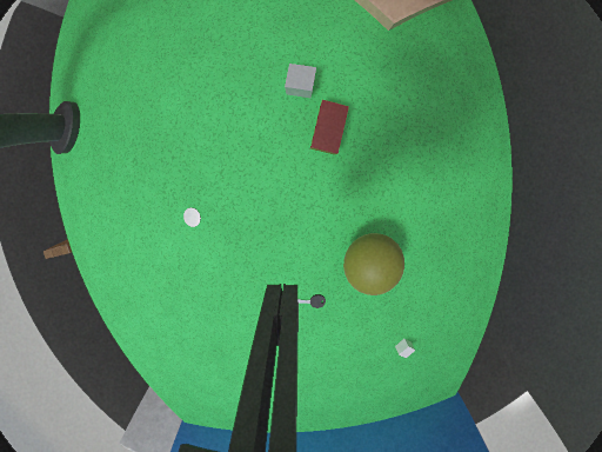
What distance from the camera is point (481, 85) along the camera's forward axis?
0.198 m

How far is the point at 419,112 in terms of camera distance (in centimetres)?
21.6

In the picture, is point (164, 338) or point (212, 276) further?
point (164, 338)

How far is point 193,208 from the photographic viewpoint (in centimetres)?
24.7

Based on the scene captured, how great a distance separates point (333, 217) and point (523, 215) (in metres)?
0.543

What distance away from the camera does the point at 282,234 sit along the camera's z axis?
0.258 m

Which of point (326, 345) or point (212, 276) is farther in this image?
point (326, 345)

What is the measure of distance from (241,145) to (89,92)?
0.957 feet

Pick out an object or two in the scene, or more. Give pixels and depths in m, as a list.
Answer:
- block [329,127]: 0.200 m
- ball [374,264]: 0.200 m
- coin [192,217]: 0.250 m
- key [314,300]: 0.279 m

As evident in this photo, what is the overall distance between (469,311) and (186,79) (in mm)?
544

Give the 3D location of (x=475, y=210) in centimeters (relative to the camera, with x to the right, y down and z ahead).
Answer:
(24.2, -2.2, 24.8)

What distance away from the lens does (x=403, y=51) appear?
0.637 ft

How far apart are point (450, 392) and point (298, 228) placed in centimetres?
58.7

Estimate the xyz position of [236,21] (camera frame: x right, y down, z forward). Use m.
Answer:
(-0.077, -0.244, 0.185)

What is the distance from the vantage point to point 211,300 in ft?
0.935

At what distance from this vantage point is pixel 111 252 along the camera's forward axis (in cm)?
26.8

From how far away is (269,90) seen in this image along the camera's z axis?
0.698 feet
